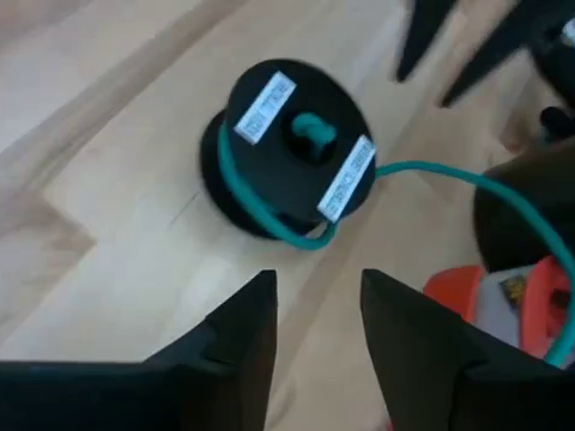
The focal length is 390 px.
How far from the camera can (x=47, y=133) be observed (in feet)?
0.447

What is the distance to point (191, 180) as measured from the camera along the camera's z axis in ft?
0.520

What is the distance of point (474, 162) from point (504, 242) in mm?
61

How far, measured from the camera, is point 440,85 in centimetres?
26.3

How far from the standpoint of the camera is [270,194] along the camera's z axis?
13.5 cm

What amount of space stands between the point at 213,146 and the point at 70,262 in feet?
0.237

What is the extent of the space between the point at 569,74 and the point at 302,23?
0.194 meters

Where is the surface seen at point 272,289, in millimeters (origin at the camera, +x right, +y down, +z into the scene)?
(-4, 17, 89)

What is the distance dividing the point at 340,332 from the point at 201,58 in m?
0.140

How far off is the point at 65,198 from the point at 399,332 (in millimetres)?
119

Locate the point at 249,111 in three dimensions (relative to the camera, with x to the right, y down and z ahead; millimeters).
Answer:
(-14, -37, 139)

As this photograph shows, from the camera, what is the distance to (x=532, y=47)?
0.336m

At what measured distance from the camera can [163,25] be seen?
17.3 cm

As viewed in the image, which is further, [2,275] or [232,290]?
[232,290]

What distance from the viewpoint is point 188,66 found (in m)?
0.173

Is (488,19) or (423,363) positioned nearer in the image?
(423,363)

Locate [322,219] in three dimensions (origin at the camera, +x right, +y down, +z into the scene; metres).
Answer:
(0.013, 0.002, 0.142)

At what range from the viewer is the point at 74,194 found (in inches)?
5.32

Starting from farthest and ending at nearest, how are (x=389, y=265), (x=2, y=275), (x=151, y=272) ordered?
(x=389, y=265), (x=151, y=272), (x=2, y=275)

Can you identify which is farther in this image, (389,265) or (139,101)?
(389,265)

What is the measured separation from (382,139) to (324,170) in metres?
0.087

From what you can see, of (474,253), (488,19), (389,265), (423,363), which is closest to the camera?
(423,363)

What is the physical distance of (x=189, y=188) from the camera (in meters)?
0.157
